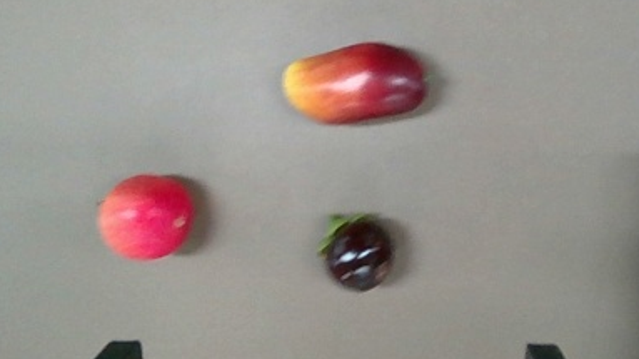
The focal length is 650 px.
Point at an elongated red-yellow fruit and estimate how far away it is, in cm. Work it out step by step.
Pixel: (362, 82)
Edges: (286, 95), (423, 71)
Apparent size = √((423 − 286)² + (95 − 71)²) = 139 px
Actual size ≈ 11.6 cm
Distance from the camera = focal length × actual size ÷ apparent size = 650 × 11.6 ÷ 139 = 54.2 cm
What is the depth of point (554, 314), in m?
0.545
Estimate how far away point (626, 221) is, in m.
0.530
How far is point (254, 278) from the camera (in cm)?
60.3
